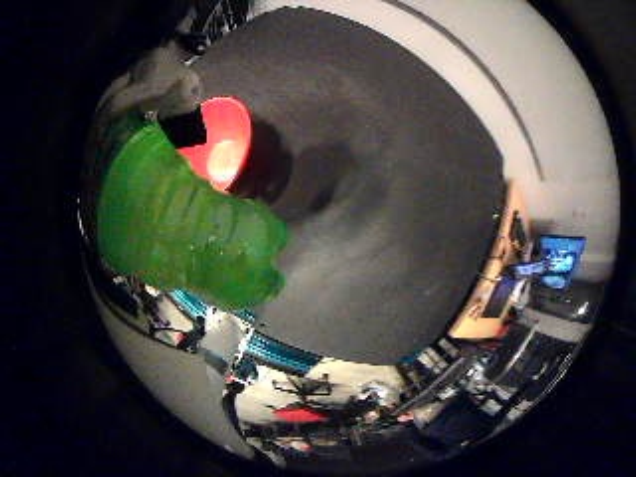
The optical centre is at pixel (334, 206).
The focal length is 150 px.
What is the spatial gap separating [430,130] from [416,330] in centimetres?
52.9

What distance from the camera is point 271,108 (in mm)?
270

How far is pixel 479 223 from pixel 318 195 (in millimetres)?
470

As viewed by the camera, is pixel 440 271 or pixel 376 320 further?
pixel 440 271

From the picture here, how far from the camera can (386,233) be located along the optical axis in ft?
0.974

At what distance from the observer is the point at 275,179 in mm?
263

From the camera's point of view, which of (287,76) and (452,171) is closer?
(287,76)

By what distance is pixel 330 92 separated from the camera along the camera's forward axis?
0.298m

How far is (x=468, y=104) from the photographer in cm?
39.0

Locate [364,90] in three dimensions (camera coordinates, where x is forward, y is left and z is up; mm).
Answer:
(315, -38, 270)

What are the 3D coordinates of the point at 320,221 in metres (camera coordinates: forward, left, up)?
(0.273, 0.051, -0.036)

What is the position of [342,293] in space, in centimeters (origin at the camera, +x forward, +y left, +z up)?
(26.9, 1.2, -17.9)

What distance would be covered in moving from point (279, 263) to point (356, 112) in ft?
1.143

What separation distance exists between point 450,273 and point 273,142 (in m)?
0.519

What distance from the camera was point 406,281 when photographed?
0.299 meters

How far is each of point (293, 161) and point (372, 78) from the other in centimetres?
30.2

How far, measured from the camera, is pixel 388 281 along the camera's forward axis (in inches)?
11.42

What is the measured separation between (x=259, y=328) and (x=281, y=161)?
354 mm

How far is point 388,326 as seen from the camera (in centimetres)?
28.2

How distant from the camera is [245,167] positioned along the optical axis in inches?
7.88
